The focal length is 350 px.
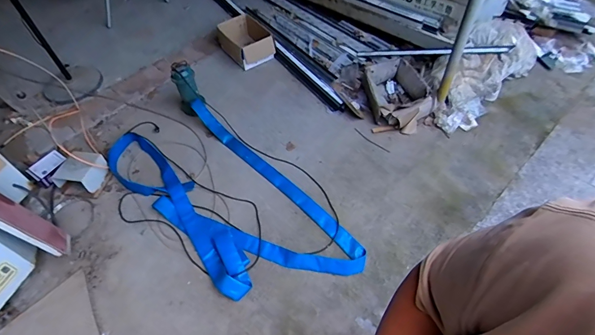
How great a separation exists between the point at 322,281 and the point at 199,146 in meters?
1.107

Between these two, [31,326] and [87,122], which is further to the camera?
[87,122]

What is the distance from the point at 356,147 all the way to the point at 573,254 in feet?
6.343

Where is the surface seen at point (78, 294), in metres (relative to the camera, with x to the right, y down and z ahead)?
(-1.006, 0.582, 1.551)

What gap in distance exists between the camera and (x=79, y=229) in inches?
69.02

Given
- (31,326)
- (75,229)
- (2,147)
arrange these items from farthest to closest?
(2,147)
(75,229)
(31,326)

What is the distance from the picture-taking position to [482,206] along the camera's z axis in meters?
1.988

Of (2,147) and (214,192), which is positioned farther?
(2,147)

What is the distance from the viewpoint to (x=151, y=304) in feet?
5.046

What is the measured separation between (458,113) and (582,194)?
32.16 inches

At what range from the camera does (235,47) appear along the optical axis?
8.595 feet

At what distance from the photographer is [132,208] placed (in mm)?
1837

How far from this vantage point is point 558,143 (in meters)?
2.429

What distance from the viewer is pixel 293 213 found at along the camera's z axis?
1789 mm

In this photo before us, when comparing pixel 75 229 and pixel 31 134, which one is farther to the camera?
pixel 31 134

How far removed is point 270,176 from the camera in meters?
1.963

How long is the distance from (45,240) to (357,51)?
2333 mm

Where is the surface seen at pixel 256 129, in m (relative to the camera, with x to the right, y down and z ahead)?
(-0.260, -0.240, 2.223)

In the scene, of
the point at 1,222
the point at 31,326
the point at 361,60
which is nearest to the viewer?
the point at 1,222

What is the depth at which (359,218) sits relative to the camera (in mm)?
1807

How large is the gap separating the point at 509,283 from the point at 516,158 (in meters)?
2.370

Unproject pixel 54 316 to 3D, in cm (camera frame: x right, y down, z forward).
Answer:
(-107.1, 65.5, 147.6)

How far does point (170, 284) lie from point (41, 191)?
39.67 inches
